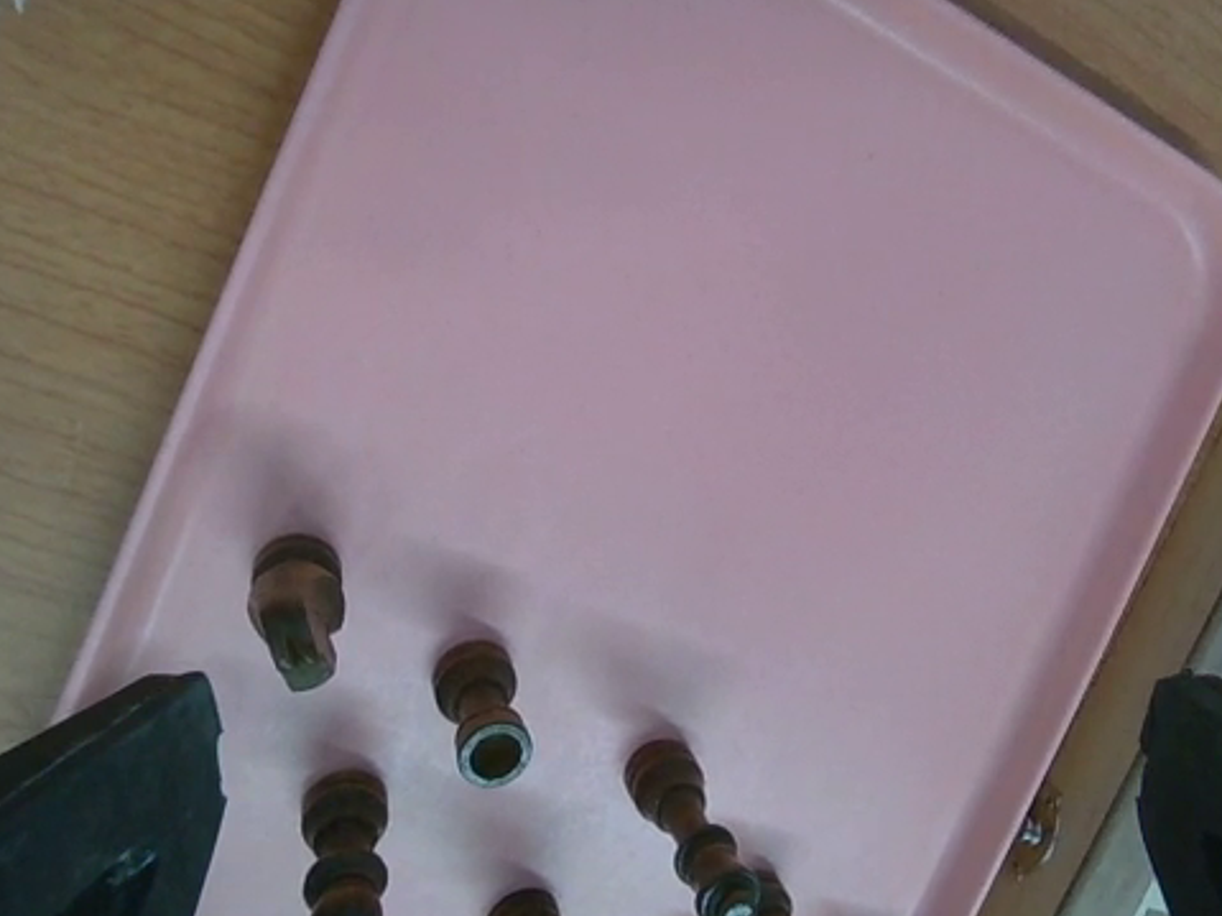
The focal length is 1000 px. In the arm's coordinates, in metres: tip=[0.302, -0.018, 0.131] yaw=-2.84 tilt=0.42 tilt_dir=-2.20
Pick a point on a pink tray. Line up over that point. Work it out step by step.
Pink tray: at (710, 327)
Spot straight below the gripper: (490, 445)
Offset right in the picture ≈ 0.047 m
Offset up in the picture ≈ 0.022 m
Picture right, in the arm's axes = (cos(yaw), sin(yaw)) = (cos(-2.84), sin(-2.84)) = (-0.955, -0.297)
Picture up, in the arm's axes = (-sin(yaw), cos(yaw)) = (0.297, -0.955)
Move = offset right × picture right + offset up × picture up = 0.047 × (-0.955, -0.297) + 0.022 × (0.297, -0.955) = (-0.038, -0.035) m
New position = tip + move = (0.302, -0.018) + (-0.038, -0.035) = (0.264, -0.053) m
Length of the move = √((-0.038)² + (-0.035)²) = 0.052 m
Lined up to begin with (within 0.02 m)? 0.052 ≥ 0.02, so no
